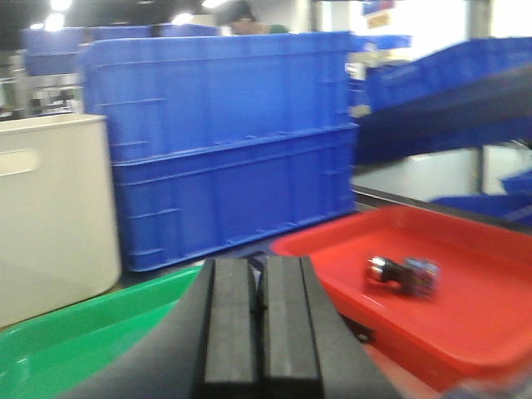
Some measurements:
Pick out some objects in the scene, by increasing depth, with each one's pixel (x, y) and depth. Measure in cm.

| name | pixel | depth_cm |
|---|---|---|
| red plastic tray | [477, 323] | 40.6 |
| green plastic tray | [44, 357] | 42.7 |
| beige plastic bin | [59, 244] | 50.2 |
| blue plastic crate | [156, 96] | 56.0 |
| blue plastic crate | [183, 206] | 60.2 |
| blue plastic crate | [471, 61] | 79.7 |

